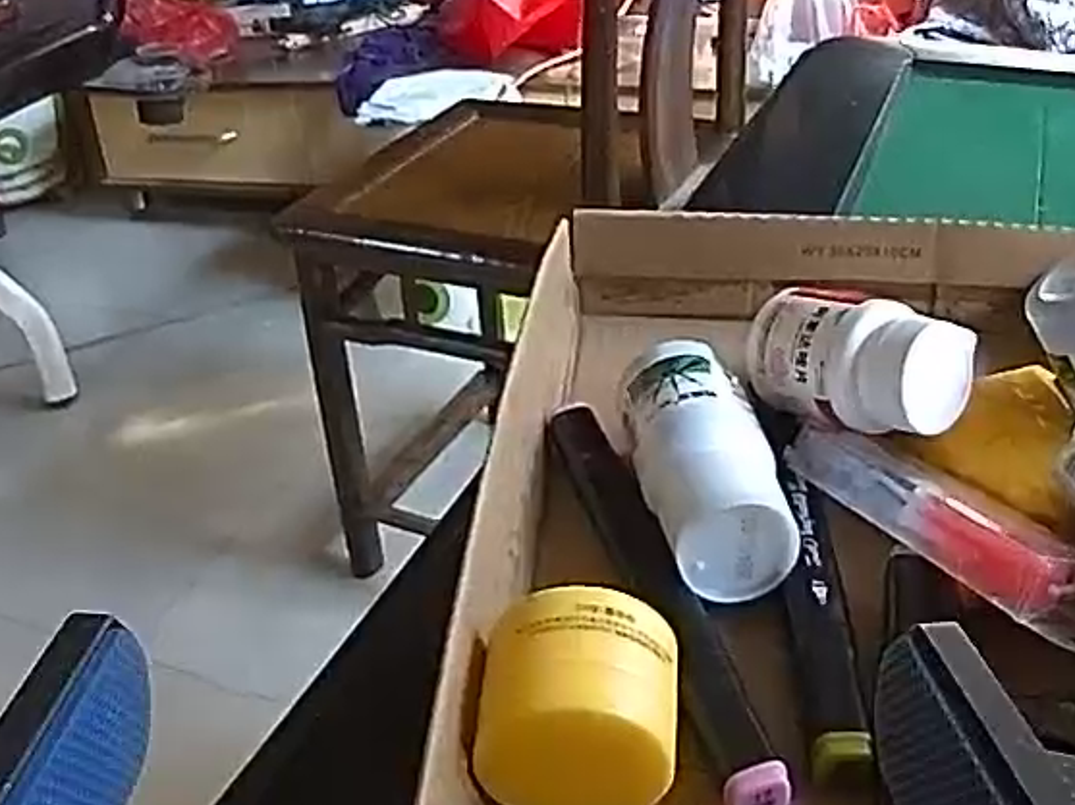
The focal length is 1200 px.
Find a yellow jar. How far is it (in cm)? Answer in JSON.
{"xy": [572, 746], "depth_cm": 21.5}
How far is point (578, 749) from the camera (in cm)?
21.6
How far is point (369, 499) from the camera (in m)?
1.466
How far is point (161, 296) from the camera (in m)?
2.286
